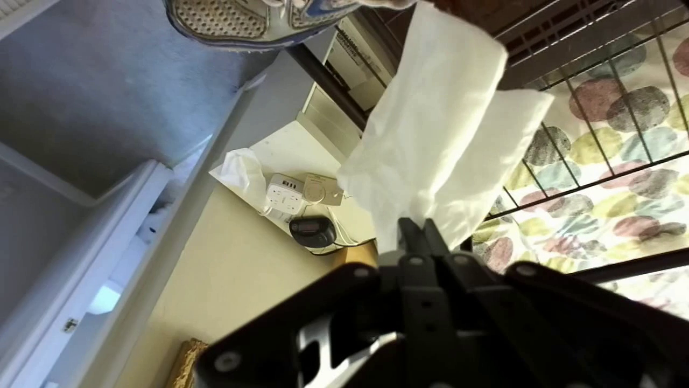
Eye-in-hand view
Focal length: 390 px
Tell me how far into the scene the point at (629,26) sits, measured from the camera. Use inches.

It's roughly 21.9 inches from the lens.

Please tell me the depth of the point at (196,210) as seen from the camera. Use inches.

Approximately 44.2 inches.

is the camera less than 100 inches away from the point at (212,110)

yes

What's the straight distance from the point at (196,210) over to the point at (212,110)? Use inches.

About 30.7 inches apart.

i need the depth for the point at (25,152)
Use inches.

Depth: 84.1 inches.

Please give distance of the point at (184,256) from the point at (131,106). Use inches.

approx 43.5 inches

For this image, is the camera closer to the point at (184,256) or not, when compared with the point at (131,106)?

yes

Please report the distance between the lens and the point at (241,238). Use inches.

46.4 inches or so.

